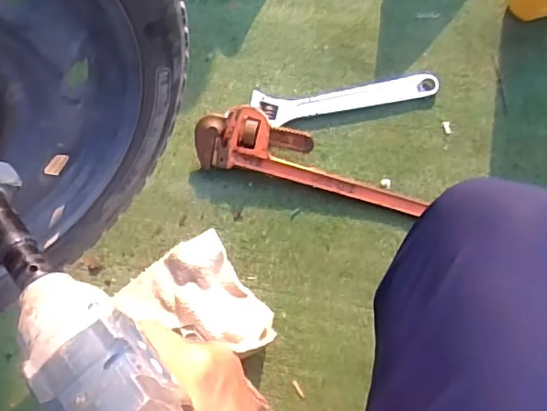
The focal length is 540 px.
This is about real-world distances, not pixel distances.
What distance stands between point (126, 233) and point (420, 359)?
1.459 ft

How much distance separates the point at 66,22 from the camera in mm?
403

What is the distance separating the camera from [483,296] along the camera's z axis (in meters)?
0.35

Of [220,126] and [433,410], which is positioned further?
[220,126]

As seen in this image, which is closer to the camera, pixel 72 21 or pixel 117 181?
pixel 72 21

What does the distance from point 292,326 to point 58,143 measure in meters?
0.36

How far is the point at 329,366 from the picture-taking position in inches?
26.02

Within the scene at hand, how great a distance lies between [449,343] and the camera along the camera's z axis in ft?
1.18

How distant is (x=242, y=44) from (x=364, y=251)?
1.090ft

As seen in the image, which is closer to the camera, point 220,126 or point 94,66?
point 94,66

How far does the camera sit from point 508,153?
71.9 centimetres

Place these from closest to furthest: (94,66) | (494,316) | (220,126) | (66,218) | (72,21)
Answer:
(494,316), (72,21), (94,66), (66,218), (220,126)

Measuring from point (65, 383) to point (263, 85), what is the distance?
1.780 feet

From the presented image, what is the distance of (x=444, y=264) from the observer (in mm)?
381

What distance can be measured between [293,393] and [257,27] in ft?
1.62

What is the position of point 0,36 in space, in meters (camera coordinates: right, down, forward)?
(-0.190, -0.118, 0.376)

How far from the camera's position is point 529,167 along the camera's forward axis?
71.1 cm

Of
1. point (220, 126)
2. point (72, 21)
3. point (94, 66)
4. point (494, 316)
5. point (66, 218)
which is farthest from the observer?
point (220, 126)

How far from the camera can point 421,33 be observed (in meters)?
0.75

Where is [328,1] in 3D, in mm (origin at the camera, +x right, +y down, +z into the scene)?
(78, -290, 766)

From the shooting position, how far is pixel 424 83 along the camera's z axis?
0.73m

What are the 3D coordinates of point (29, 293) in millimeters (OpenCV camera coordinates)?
(-134, 48, 298)

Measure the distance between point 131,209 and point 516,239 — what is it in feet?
1.61
